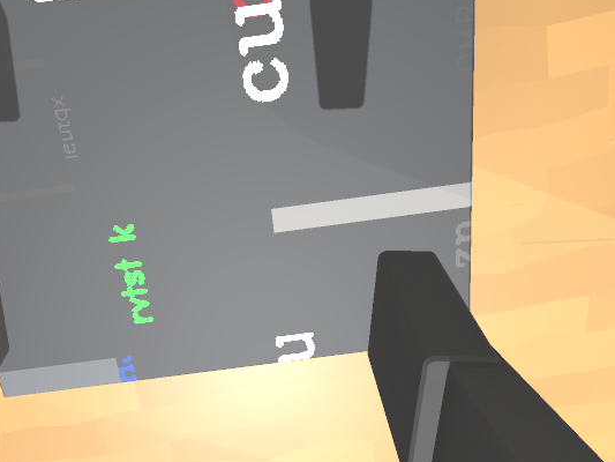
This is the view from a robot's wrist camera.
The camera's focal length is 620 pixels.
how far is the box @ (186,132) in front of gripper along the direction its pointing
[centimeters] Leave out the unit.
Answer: 5.0
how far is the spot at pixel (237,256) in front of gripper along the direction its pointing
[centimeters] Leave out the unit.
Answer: 5.0
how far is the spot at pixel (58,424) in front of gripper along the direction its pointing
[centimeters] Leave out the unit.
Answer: 8.0
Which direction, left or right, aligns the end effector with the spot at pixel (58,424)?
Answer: left
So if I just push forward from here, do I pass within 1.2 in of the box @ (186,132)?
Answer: yes
